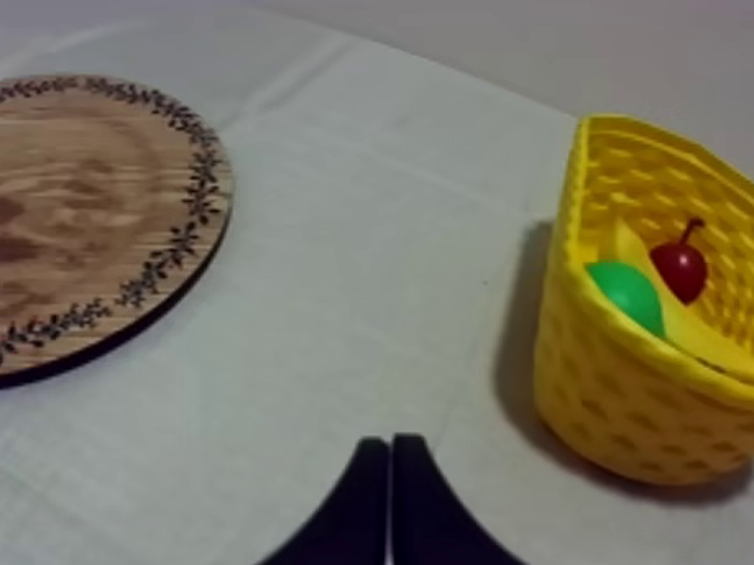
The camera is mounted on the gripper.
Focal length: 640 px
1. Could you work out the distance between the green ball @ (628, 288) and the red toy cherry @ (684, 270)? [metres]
about 0.078 m
